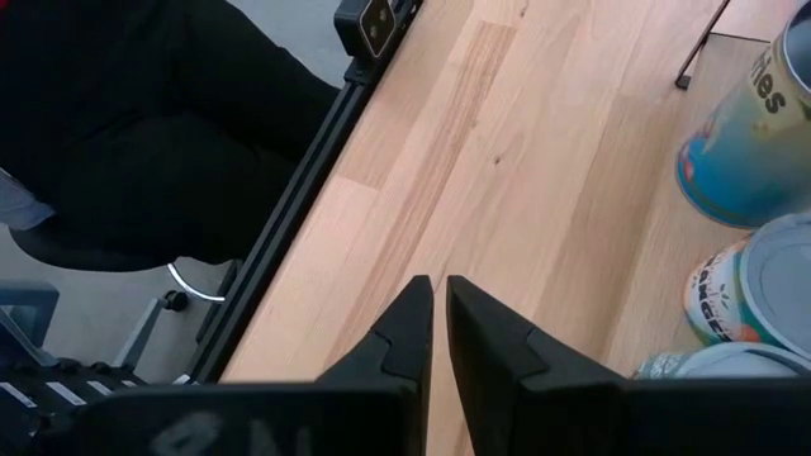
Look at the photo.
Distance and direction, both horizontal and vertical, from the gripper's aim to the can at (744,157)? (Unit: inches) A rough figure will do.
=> 6 inches right / 1 inch up
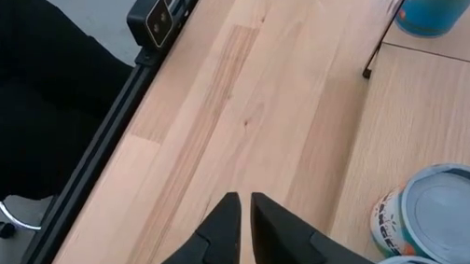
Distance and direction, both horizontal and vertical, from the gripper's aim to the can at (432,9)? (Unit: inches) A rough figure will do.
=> 8 inches right / 3 inches up
